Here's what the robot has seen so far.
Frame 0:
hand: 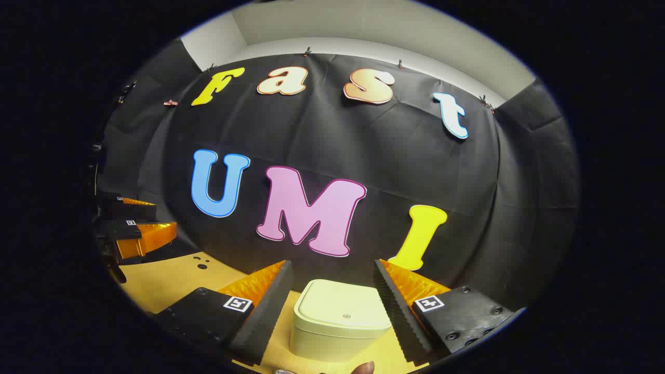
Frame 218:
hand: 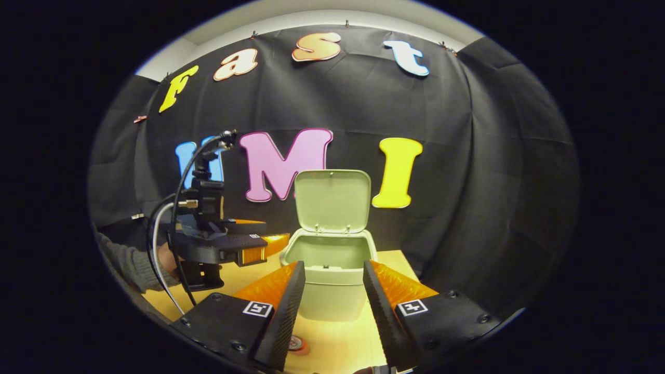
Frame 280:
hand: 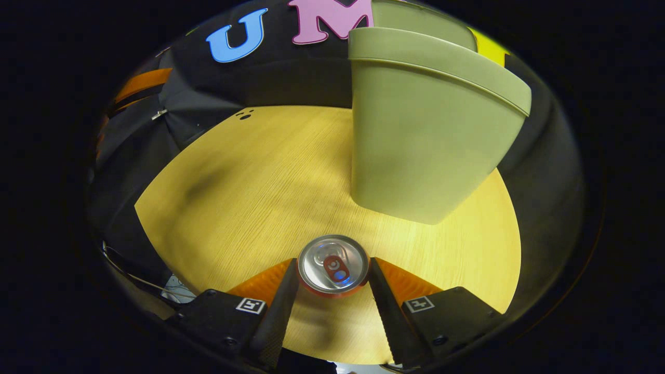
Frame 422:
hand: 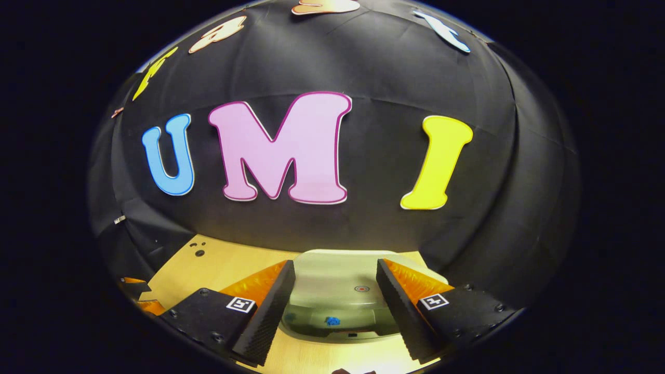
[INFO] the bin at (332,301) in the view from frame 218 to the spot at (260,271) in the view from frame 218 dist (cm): 43.7
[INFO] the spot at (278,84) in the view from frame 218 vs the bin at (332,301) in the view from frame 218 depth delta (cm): 20.1
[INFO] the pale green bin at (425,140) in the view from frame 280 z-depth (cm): 13.1
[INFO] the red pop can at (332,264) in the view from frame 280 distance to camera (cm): 12.4
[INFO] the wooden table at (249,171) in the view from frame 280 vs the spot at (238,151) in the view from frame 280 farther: spot at (238,151) in the view from frame 280
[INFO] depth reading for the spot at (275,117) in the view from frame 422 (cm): 30.9
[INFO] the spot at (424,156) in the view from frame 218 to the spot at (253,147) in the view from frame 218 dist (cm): 64.0
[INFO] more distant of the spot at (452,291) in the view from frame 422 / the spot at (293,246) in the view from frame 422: spot at (293,246) in the view from frame 422
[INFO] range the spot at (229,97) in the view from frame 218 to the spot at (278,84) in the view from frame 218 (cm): 22.6
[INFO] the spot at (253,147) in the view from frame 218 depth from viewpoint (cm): 54.5
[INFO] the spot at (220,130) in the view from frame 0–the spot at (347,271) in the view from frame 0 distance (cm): 82.9
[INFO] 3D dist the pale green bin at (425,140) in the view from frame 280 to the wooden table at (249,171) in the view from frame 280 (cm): 33.8
